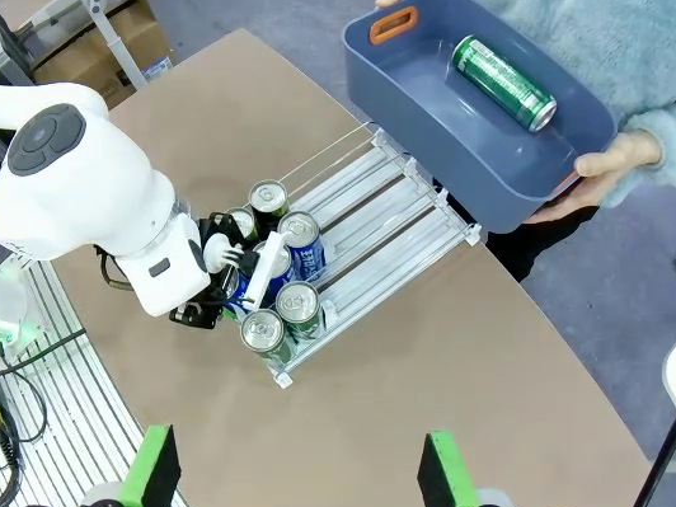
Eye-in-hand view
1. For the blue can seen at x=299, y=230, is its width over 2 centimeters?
yes
